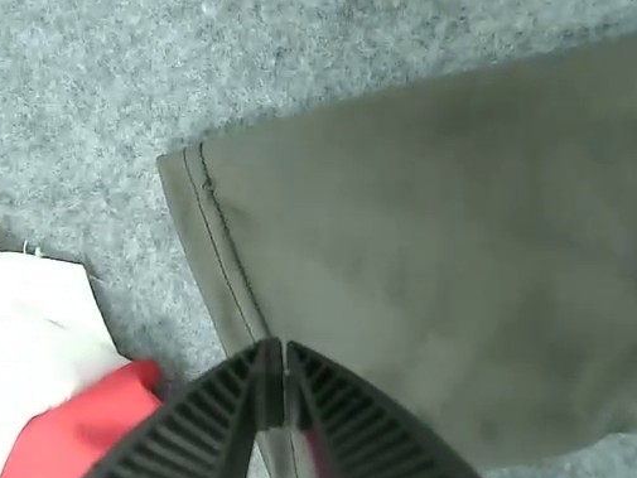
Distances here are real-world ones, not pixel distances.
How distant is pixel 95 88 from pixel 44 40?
0.026m

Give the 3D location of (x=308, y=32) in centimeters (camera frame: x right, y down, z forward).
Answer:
(-0.4, -7.8, 21.8)

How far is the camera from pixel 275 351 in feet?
0.418

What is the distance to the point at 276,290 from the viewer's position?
0.772ft

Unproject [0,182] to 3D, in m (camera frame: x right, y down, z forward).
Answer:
(-0.129, -0.023, 0.232)

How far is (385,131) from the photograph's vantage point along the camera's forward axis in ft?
0.730

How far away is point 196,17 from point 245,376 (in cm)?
15.4

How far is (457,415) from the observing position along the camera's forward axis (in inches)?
9.47

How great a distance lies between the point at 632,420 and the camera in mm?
237

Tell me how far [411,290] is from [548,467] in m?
0.098

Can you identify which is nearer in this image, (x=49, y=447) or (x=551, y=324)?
(x=49, y=447)

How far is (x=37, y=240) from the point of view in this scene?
0.235 metres

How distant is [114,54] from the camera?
22.2 centimetres

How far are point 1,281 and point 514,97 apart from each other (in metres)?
0.213

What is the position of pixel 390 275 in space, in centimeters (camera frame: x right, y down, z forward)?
(2.9, 1.5, 23.2)

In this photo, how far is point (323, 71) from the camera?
0.721 ft

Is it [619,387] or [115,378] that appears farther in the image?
[619,387]

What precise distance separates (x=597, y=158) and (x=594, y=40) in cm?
4.3

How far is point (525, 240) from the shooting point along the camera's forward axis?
0.227m

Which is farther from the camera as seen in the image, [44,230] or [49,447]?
[44,230]

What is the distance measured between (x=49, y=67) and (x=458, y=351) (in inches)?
7.83
